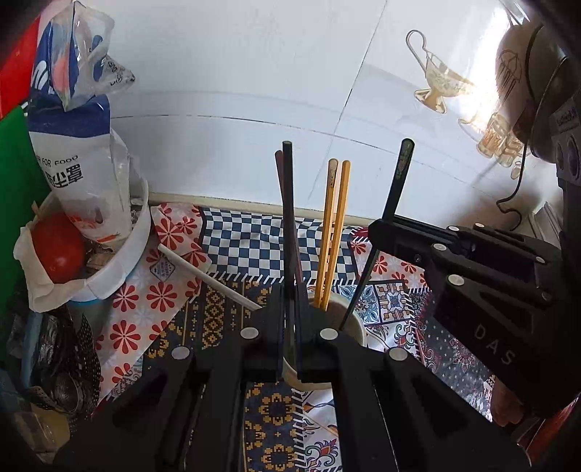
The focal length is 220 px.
Tell me how far into the scene the white bowl near [124, 265] sits, measured from the camera. In meters, please. Roughly is fine.
Its depth is about 0.18m.

which is deeper the white paper cup near [358, 329] or the patterned cloth near [156, 301]
That's the patterned cloth.

Please determine how far apart the spot at [393, 146] and the dark green chopstick near [398, 182] are. In meters, please. Roughly is fine.
Looks like 0.17m.

How far is the spot at [346, 323] beyond the spot at [279, 356] as seen from the camera in meters? Roughly is fine.
About 0.13m further away.

distance from camera to the dark green chopstick near [398, 182] in meters? Roughly is fine.
The depth is 0.11m.

How far away does the spot at [393, 146] sit from the point where this was shot in meters? Roughly is fine.
Roughly 0.25m from the viewpoint.

How far away from the viewer does the spot at [194, 62] sit in meters? Roughly is fine.
Close to 0.16m.

Tell me the distance from the viewpoint to the spot at [280, 76]. In meters, please. Roughly is fine.
It's about 0.18m away.

